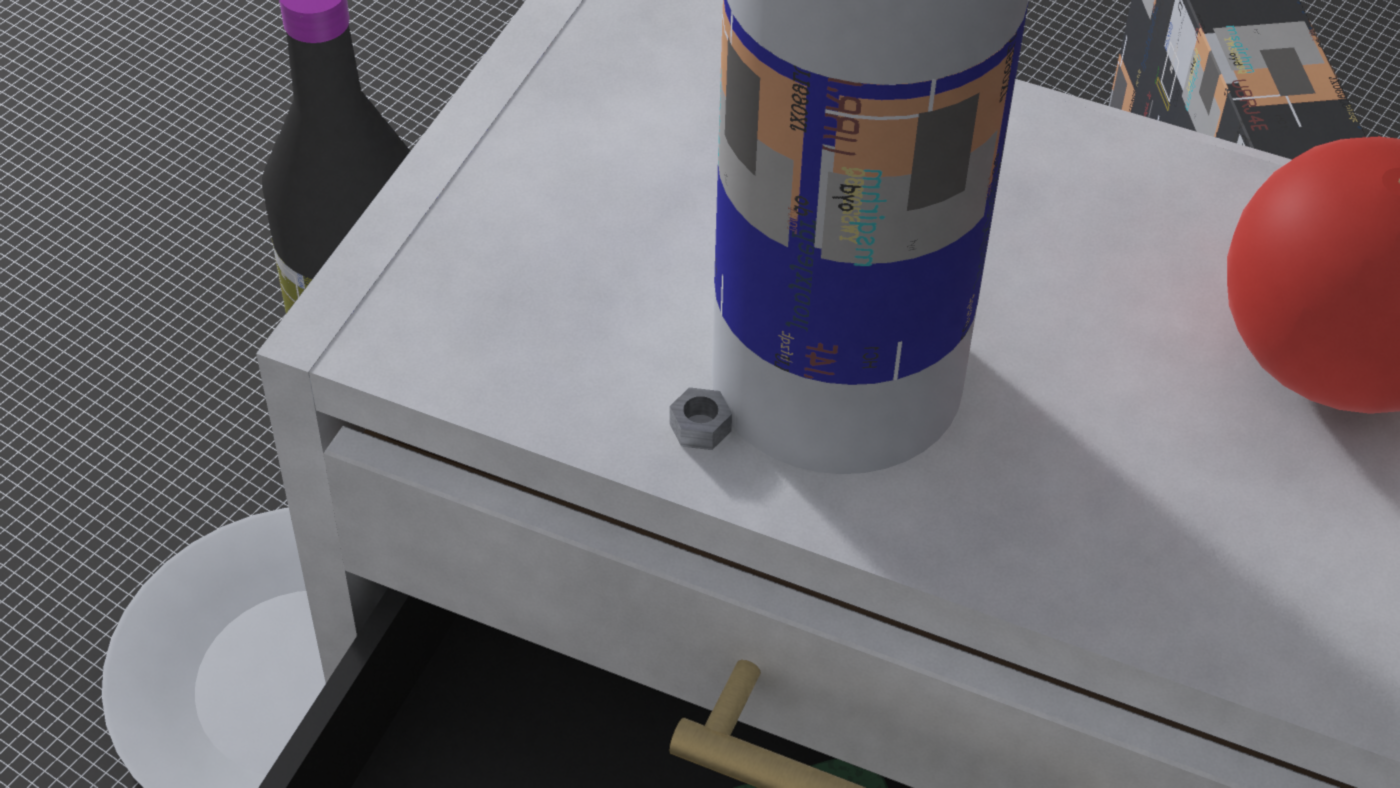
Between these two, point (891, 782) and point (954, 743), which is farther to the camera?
point (891, 782)

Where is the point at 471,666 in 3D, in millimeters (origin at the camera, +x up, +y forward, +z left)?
(-98, 782, 82)

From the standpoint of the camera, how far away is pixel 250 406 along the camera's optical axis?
3.980 ft

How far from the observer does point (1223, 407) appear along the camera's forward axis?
0.65 metres

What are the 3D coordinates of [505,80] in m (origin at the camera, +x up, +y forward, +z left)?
(0.107, 0.741, 0.066)

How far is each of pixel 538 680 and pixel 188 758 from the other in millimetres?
344

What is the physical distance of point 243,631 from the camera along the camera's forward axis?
3.645 feet

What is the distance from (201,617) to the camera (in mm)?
1110

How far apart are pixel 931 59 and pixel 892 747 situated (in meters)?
0.23

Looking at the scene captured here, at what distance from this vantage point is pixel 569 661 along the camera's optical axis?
0.79 m

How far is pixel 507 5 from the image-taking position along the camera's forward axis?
1440mm

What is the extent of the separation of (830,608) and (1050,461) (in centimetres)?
7.8

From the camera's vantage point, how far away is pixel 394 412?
652 millimetres

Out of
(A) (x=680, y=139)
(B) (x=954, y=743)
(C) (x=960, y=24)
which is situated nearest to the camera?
(C) (x=960, y=24)

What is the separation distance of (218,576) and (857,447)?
1.914 feet

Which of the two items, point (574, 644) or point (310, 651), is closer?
point (574, 644)

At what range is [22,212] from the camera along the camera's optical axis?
1308mm

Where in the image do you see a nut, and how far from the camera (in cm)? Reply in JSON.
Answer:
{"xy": [700, 406], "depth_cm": 64.4}
